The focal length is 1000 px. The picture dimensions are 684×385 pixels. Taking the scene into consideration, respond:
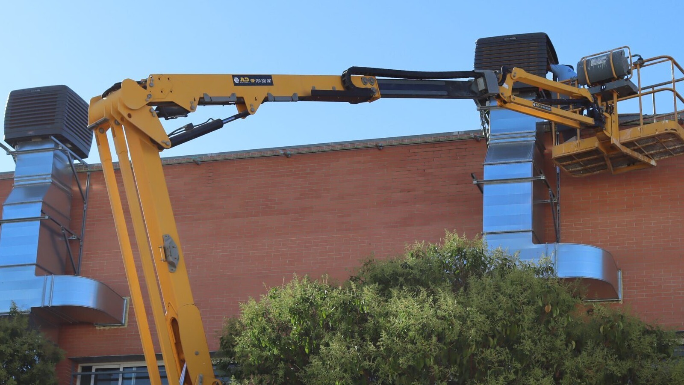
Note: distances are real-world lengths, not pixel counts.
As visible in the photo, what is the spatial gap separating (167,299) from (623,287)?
9799 millimetres

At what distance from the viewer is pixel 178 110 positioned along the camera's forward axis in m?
15.5

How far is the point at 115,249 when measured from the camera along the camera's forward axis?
77.0 ft

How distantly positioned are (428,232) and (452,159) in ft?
5.78

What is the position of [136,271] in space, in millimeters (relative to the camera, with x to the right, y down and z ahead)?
(-3069, 1176, 14922)

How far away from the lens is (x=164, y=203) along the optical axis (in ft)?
49.3

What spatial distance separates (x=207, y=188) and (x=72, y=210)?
3.34 metres

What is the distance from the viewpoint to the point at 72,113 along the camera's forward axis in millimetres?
23469

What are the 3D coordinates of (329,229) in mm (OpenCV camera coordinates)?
(-283, 841, 22500)

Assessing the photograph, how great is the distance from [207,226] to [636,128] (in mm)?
9839

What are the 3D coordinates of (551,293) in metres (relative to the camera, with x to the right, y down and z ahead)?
(3.18, 1.54, 15.23)

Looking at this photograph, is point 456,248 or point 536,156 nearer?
point 456,248

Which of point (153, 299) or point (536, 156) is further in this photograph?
point (536, 156)

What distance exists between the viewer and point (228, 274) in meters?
22.6

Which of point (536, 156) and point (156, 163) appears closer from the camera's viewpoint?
point (156, 163)

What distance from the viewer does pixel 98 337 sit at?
2272 cm

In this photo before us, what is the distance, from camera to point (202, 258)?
22953 mm

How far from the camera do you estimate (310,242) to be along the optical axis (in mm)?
22516

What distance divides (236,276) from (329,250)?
2.20 m

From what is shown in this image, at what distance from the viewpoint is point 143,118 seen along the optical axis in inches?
591

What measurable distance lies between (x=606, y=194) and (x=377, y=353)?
8378 millimetres
